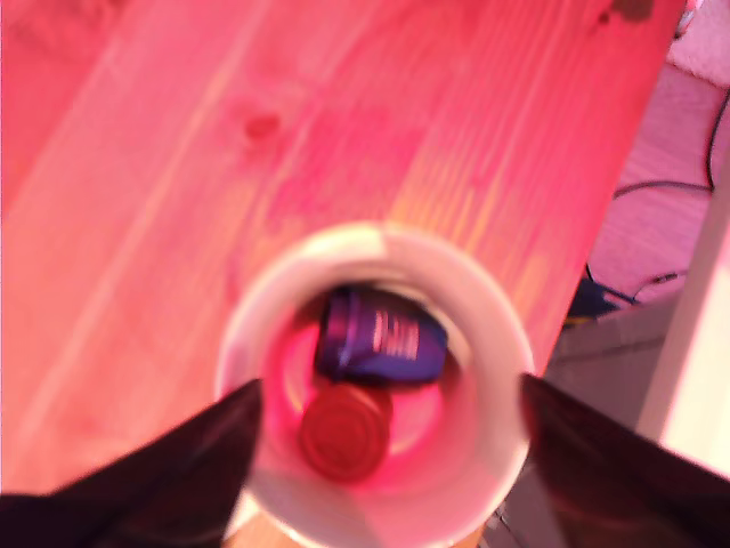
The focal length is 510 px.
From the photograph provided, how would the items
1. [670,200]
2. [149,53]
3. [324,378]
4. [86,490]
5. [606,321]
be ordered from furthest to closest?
[670,200], [606,321], [149,53], [324,378], [86,490]

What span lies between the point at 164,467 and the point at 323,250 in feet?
0.222

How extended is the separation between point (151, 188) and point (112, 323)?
0.057 meters

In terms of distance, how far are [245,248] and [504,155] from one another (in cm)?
11.9

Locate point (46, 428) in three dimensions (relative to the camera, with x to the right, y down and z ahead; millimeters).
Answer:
(-123, 57, 198)

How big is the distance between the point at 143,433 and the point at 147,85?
14.4 centimetres

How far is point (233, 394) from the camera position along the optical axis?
0.386 feet

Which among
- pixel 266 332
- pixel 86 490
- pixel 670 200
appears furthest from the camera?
pixel 670 200

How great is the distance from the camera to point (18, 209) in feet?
0.685

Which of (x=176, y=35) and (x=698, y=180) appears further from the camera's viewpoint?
(x=698, y=180)

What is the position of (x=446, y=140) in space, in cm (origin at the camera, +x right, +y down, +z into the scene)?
(3.4, -6.1, 22.6)

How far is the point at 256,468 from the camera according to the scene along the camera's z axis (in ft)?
0.419

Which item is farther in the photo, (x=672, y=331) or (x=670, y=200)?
(x=670, y=200)

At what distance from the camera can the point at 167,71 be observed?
8.73 inches

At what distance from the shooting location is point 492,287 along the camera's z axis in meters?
0.136

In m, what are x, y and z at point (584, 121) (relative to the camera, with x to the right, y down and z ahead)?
(0.097, -0.070, 0.232)

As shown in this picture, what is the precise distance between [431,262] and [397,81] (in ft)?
0.385

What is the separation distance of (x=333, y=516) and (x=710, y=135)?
3.997ft

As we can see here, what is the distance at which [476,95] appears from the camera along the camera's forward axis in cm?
23.0

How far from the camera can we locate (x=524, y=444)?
5.08 inches

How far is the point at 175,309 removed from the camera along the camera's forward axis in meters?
0.208

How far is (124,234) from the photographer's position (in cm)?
21.1

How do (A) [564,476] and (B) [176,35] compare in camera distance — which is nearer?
(A) [564,476]
